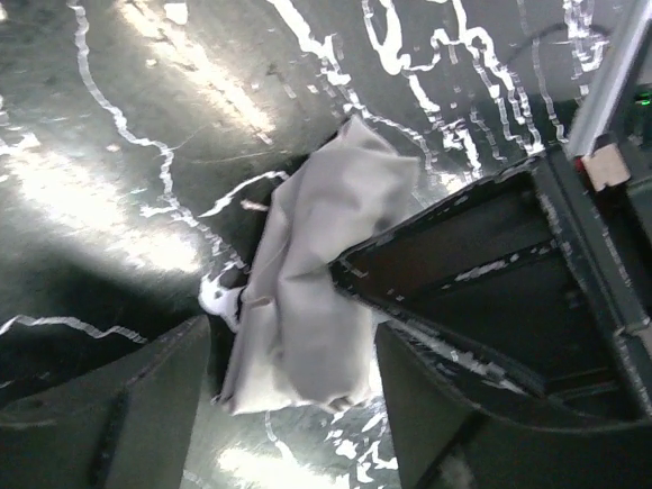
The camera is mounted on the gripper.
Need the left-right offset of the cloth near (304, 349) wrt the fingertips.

Should be 0.5 cm right.

